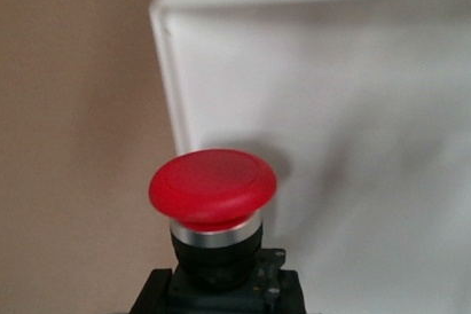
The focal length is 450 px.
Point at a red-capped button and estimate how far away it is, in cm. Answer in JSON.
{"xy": [209, 190], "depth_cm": 12.8}
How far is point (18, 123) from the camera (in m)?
0.347
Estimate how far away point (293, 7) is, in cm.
15.2
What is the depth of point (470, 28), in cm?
14.9
